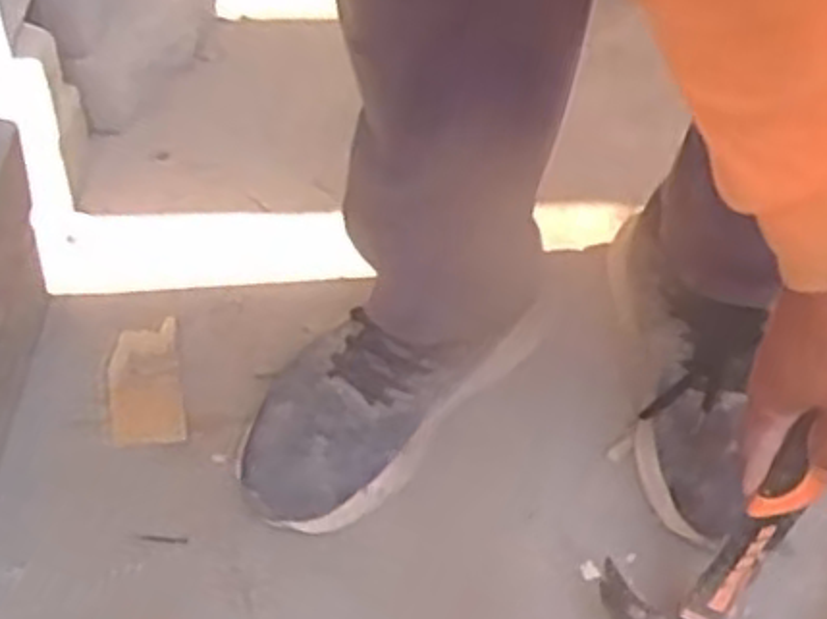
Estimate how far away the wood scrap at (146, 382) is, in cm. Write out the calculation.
Edges: (137, 328), (150, 446)
Physical size ~ 8.7 cm
Size in pixels = sqrt((150 - 137)**2 + (446 - 328)**2) = 119 px
Focal length ~ 1150 px
Depth = focal length * physical size / size in pixels = 1150 * 8.7 / 119 = 84.1 cm
